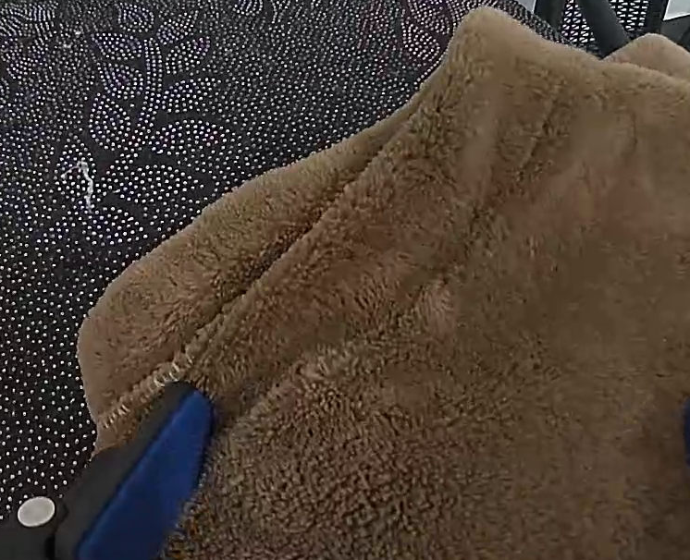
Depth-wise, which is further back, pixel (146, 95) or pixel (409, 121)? Pixel (146, 95)
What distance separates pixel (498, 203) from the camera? 11.6 cm
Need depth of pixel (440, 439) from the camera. 10.2 cm
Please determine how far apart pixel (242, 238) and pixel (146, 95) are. 13.6 cm
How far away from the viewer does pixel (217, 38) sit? 24.1 cm
